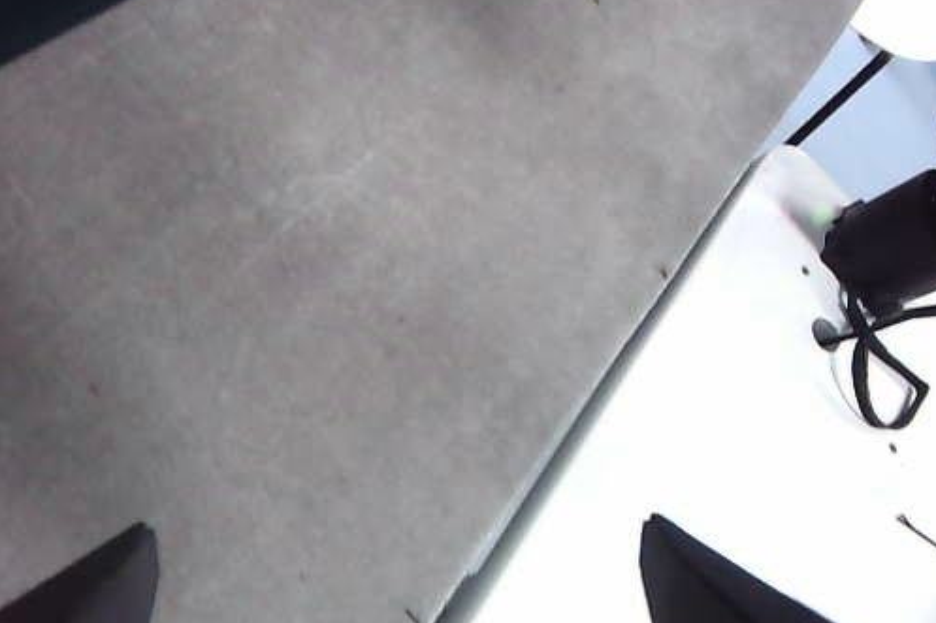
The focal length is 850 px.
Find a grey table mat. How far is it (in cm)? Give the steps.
Pixel: (351, 262)
Opposite edges: (2, 69), (549, 444)
Size in pixels = sqrt((549 - 2)^2 + (444 - 69)^2) = 663 px
True size: about 26.0 cm
Distance from the camera = focal length * true size / size in pixels = 850 * 26.0 / 663 = 33.3 cm
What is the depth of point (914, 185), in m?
0.45
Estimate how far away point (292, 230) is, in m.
0.35
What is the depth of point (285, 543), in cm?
30.5
